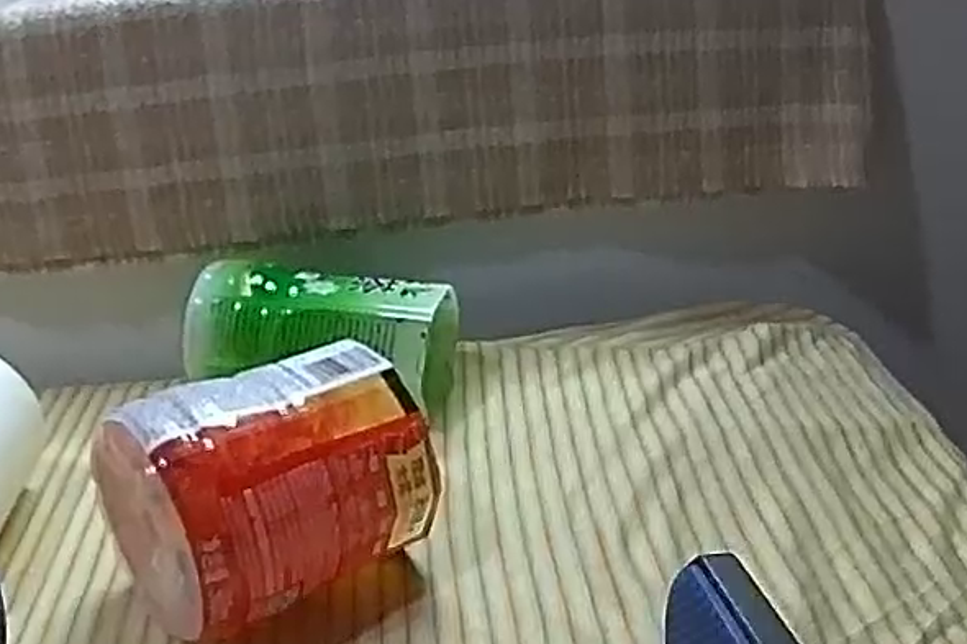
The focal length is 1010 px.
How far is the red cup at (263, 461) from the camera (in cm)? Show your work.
True size ≈ 7.7 cm
Edges: (228, 375), (317, 595)
Apparent size = √((317 - 228)² + (595 - 375)²) = 237 px
Distance from the camera = focal length × true size / apparent size = 1010 × 7.7 / 237 = 32.8 cm
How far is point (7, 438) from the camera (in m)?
0.380
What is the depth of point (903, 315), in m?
0.551
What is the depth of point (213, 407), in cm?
31.5
